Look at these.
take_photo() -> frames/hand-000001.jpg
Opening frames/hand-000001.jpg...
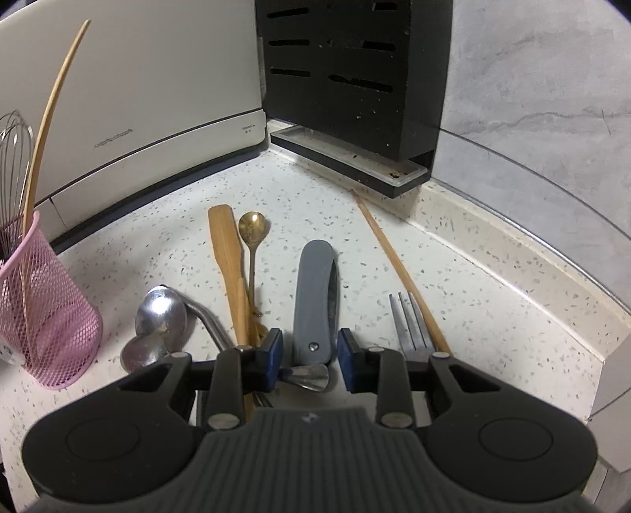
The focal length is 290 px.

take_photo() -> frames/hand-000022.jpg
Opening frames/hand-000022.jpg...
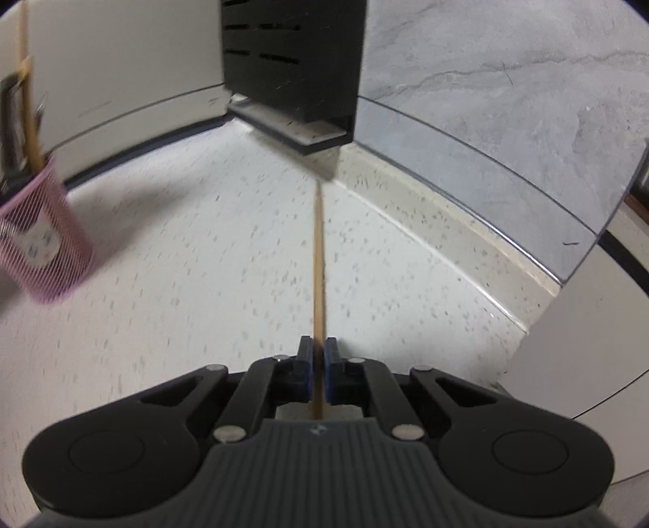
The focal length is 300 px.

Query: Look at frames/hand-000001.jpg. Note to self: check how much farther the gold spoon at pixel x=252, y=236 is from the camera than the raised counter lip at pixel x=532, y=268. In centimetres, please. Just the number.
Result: 6.5
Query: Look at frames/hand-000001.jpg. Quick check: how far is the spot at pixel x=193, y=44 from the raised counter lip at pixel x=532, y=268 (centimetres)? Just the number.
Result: 37.9
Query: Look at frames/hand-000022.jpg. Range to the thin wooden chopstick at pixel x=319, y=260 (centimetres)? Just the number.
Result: 21.9
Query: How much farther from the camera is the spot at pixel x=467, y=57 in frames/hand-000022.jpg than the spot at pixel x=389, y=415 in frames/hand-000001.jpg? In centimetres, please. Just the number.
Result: 8.1
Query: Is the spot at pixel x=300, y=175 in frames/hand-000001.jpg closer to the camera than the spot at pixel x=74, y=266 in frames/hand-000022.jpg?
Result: No.
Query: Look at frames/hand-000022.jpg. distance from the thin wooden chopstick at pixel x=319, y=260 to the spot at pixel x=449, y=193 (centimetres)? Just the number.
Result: 11.1
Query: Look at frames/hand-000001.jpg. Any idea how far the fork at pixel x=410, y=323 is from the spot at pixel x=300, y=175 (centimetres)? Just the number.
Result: 21.5
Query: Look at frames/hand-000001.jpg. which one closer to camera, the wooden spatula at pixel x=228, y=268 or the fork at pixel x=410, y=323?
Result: fork
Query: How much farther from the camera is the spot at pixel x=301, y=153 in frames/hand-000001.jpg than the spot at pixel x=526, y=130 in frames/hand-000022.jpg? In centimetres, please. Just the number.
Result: 13.0
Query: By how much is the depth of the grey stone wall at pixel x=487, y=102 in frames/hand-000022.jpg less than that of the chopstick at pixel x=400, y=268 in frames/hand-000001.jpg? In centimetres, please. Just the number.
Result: 6.6
